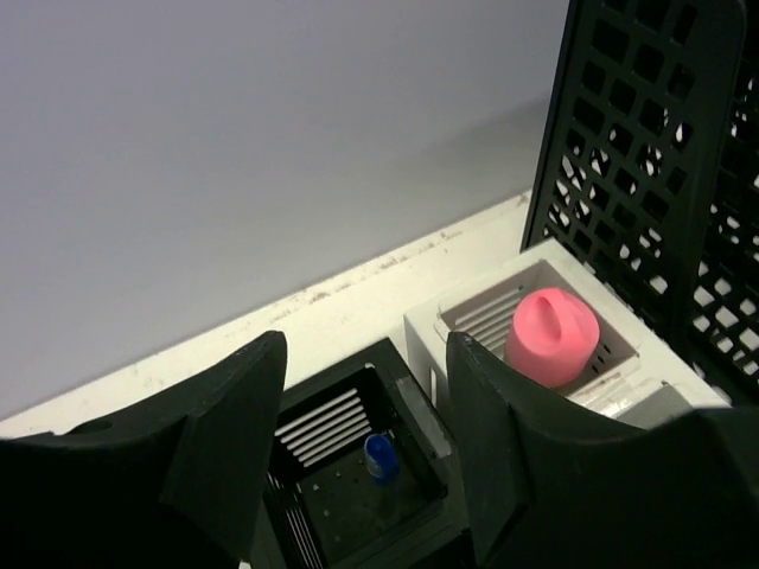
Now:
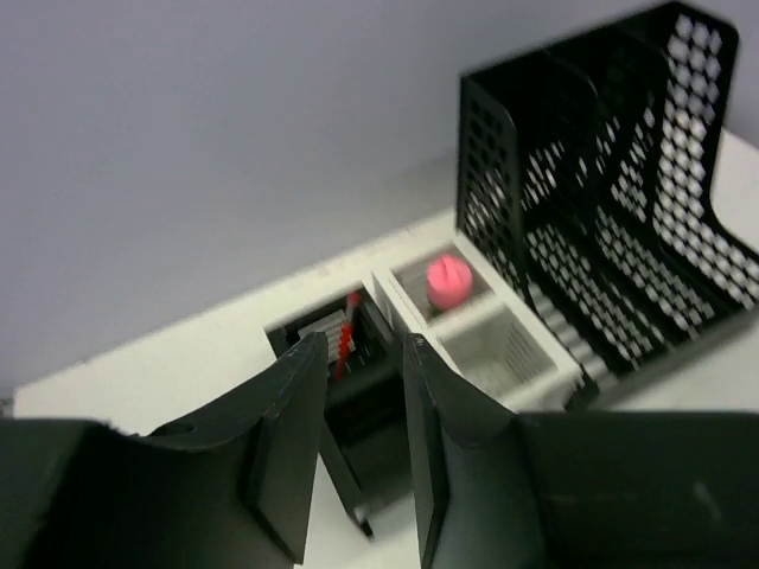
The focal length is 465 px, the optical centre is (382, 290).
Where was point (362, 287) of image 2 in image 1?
[386, 340]
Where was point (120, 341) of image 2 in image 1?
[12, 414]
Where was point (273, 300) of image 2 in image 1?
hidden
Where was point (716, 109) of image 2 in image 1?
out of view
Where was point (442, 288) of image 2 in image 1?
[548, 350]
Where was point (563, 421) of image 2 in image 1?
on the gripper
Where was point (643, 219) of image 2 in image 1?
out of view
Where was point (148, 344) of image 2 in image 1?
[55, 417]
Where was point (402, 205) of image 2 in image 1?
[434, 199]
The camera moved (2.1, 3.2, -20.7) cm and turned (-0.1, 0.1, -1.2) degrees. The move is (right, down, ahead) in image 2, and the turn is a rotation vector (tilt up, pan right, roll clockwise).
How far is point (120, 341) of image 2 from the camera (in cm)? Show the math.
In image 1: (12, 414)
Lens distortion: small
Without the rotation = (12, 414) rotated by (0.1, -0.1, 1.2) degrees = (8, 406)
Parallax in x = 8 − 120 = -112 px
Pixels from centre = 8 − 382 = -374 px
Depth = (focal length × move right − pixels from centre × move ahead) ÷ parallax = (465 × 2.1 − (-374) × (-20.7)) ÷ (-112) = (976.5 − 7741.8) ÷ (-112) = -6765.3 ÷ (-112) = 60.4 cm
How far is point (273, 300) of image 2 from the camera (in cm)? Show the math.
In image 1: hidden, so can't triangulate
Depth by eye ≈ 61.7 cm
